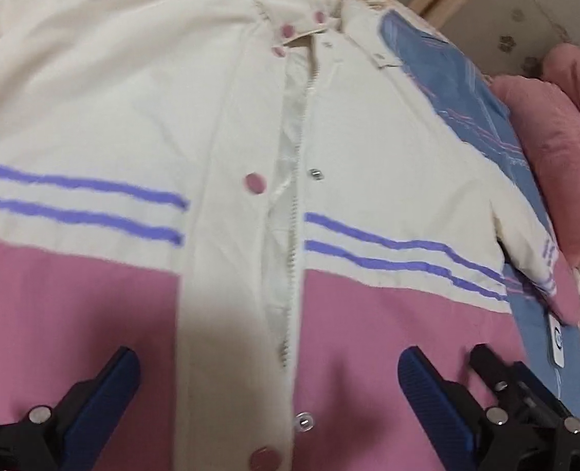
**Question:** Of the two, the spot at x=491, y=215 and the spot at x=119, y=25, which one is farther back? Tell me briefly.
**Answer:** The spot at x=491, y=215 is the more distant one.

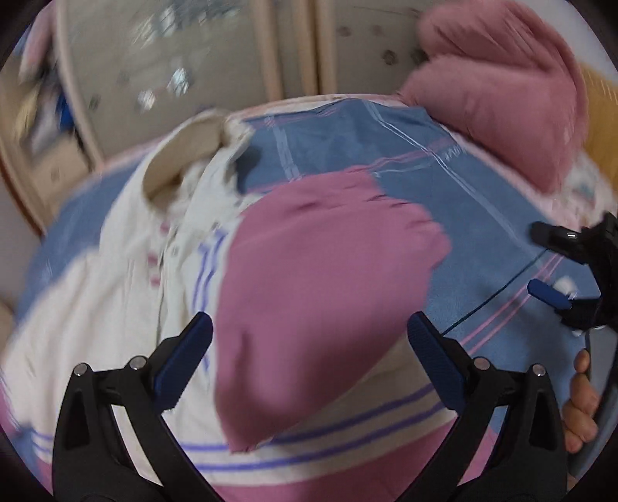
**Question:** Of the two, the spot at x=471, y=83 and the spot at x=281, y=105, which one is farther back? Tell me briefly.
**Answer:** The spot at x=281, y=105 is the more distant one.

